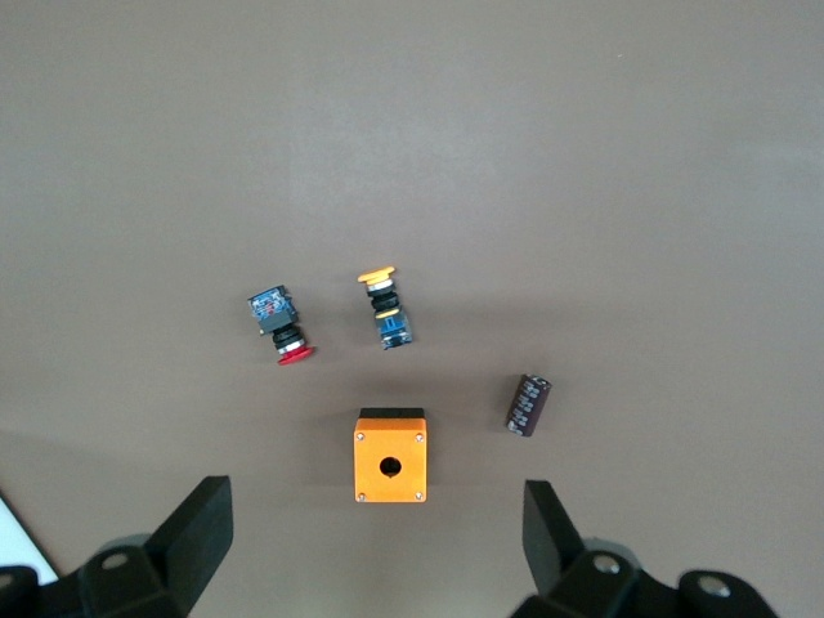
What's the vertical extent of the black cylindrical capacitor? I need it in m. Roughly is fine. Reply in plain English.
The black cylindrical capacitor stands 0.03 meters high.
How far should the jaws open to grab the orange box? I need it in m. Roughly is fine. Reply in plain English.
The physical width of the orange box comes out to 0.07 meters.
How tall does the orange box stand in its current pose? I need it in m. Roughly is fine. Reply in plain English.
As it sits, the orange box is 0.06 meters tall.
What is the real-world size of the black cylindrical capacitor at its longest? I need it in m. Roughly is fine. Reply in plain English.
In real life, the black cylindrical capacitor is about 0.07 meters long.
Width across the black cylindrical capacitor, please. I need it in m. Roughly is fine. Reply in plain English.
The real-world width of the black cylindrical capacitor is close to 0.03 meters.
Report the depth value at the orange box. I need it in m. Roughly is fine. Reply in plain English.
In camera coordinates, the orange box has a depth of 0.50 meters.
